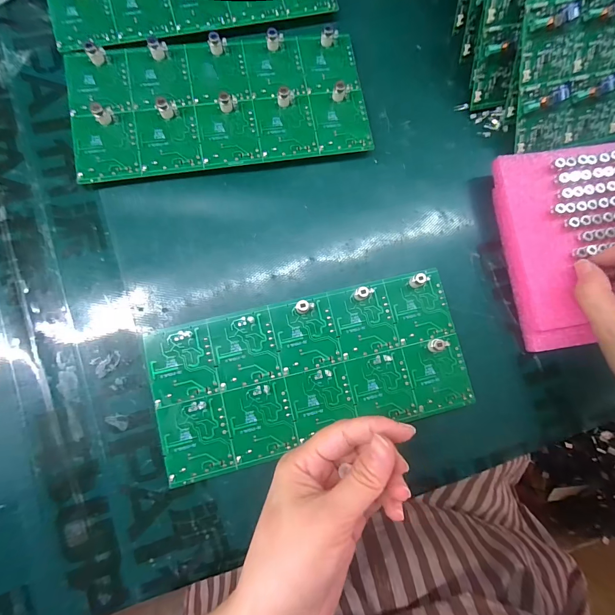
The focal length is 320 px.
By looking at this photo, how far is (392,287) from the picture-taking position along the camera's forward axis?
0.819ft

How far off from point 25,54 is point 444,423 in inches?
17.31

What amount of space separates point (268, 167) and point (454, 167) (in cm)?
16.1

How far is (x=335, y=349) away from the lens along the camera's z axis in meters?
0.24

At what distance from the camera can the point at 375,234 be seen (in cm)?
26.4

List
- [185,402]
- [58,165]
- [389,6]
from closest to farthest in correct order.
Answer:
[185,402] < [58,165] < [389,6]

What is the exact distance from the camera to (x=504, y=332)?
0.26 m

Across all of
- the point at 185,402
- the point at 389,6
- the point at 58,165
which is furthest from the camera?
the point at 389,6

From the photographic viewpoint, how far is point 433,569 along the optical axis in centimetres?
25.1

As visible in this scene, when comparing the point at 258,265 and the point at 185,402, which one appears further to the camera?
the point at 258,265

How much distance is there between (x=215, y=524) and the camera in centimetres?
22.3

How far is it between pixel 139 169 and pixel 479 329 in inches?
11.62

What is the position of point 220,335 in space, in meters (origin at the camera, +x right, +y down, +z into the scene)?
(-0.063, 0.020, 0.232)

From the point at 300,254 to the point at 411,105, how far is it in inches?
6.61

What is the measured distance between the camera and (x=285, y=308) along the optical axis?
23.9 centimetres

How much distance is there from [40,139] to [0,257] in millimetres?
96

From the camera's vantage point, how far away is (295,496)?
0.567 feet

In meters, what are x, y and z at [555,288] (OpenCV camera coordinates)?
(0.197, -0.015, 0.250)

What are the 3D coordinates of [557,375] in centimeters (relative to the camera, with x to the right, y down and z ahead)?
(20.9, 5.7, 26.3)

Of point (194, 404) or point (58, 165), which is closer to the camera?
point (194, 404)

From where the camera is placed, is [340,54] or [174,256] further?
[340,54]

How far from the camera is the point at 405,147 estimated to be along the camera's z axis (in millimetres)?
275

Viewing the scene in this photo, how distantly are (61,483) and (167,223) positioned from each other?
7.67 inches
